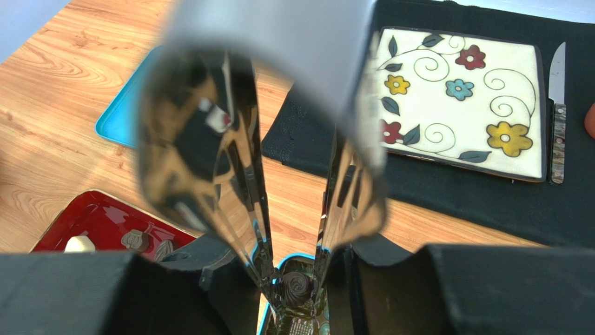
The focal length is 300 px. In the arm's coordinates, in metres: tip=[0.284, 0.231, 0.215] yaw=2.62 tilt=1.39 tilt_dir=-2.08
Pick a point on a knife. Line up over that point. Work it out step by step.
Knife: at (557, 105)
Where the gripper would land: (308, 260)
Gap right in the image ≈ 0.313 m
Gap up in the image ≈ 0.189 m
Image right, in the arm's axes = (cos(yaw), sin(yaw)) = (cos(2.62), sin(2.62)) = (-0.867, 0.498)
Image up, in the arm's axes = (-sin(yaw), cos(yaw)) = (-0.498, -0.867)
Move = gap right * image right + gap up * image up = 0.313 * (-0.867, 0.498) + 0.189 * (-0.498, -0.867) = (-0.365, -0.008) m
Goal = tip + move = (0.284, 0.231) + (-0.365, -0.008) = (-0.081, 0.223) m
Distance to move = sqrt((-0.365)^2 + (-0.008)^2) = 0.365 m
Lined up already (within 0.02 m)? 0.365 >= 0.02, so no
